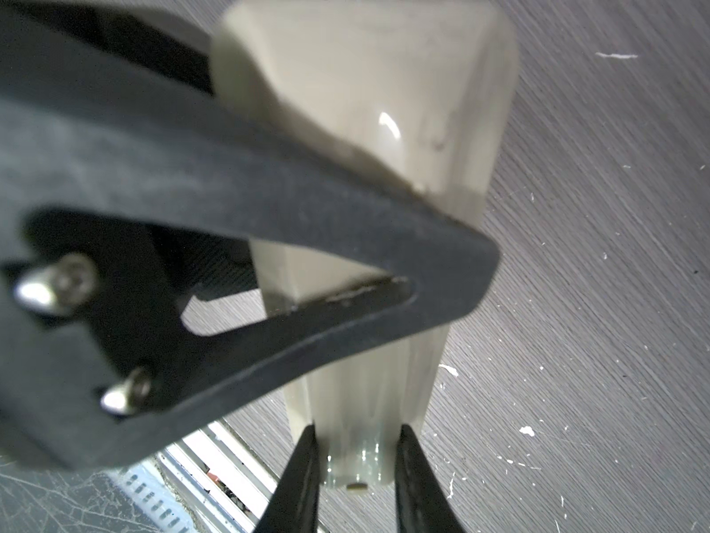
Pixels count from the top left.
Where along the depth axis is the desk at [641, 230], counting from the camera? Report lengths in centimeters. 19.2
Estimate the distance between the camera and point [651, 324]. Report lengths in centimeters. 20.2
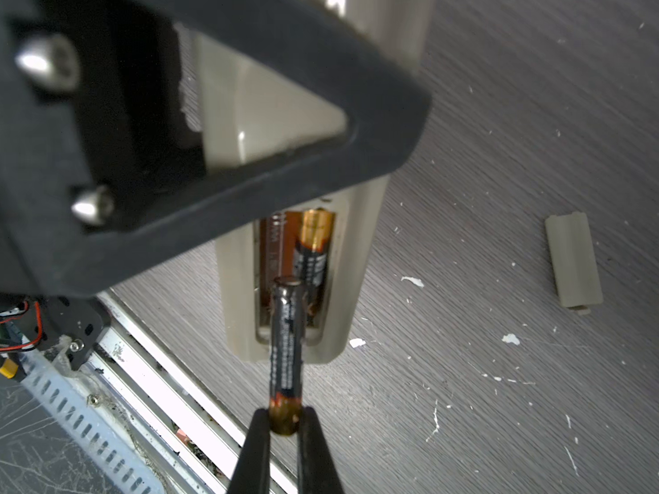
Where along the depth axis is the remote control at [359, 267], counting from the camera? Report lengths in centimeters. 9.1
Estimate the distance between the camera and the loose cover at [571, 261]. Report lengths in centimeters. 22.2
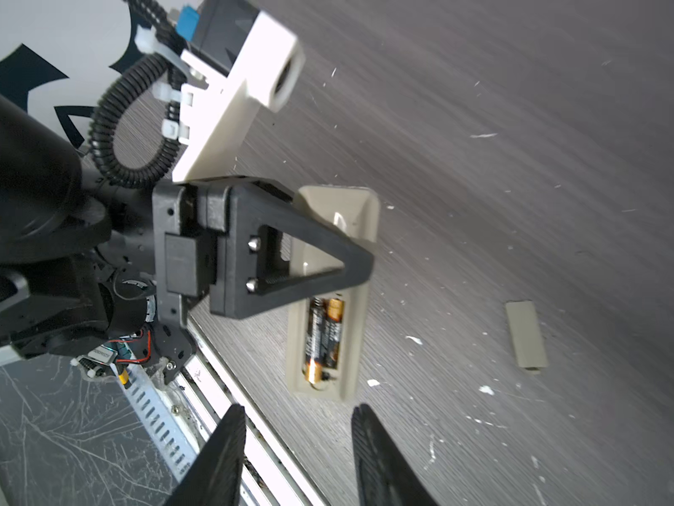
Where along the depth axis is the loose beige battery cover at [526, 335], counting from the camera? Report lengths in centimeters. 28.9
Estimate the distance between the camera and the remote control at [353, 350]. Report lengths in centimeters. 17.8
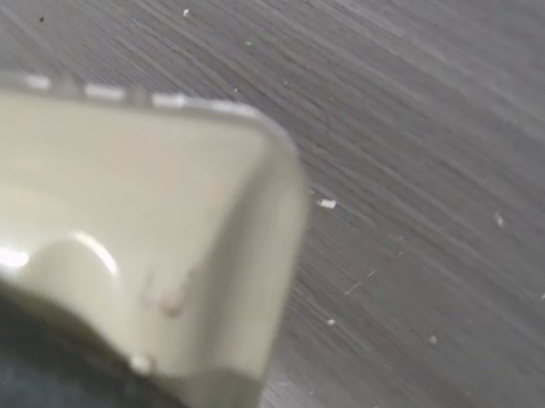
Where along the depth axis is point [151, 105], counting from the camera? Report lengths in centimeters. 5.2
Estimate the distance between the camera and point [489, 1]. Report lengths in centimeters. 25.3
